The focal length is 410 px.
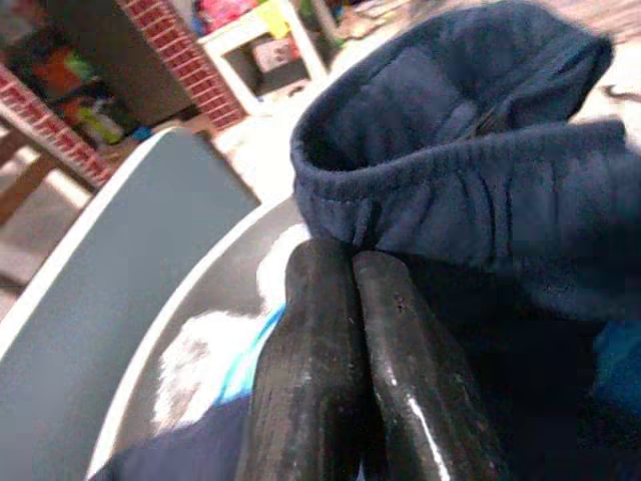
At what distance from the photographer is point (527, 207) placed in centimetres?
8.7

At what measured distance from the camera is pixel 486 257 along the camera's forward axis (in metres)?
0.094

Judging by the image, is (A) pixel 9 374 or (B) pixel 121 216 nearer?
(A) pixel 9 374

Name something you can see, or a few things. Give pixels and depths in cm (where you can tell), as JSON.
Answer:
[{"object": "round grey plastic basin", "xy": [191, 312]}, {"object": "dark navy fabric garment", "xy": [471, 170], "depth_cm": 8.5}]

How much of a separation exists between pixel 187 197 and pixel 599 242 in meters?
0.360

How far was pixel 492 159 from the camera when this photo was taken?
85mm

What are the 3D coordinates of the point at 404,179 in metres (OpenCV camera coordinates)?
(0.017, -0.013, 0.085)

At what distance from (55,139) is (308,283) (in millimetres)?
1259

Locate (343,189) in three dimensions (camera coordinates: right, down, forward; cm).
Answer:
(0.4, -1.1, 8.7)

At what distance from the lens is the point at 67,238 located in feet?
1.057

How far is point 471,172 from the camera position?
86 millimetres

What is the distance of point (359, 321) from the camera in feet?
0.214

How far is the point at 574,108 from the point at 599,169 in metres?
0.042

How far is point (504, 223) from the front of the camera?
0.089 meters

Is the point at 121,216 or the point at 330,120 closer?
the point at 330,120

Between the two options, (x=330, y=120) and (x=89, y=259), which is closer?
(x=330, y=120)

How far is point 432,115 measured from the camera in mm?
121

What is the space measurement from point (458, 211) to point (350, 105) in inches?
1.92
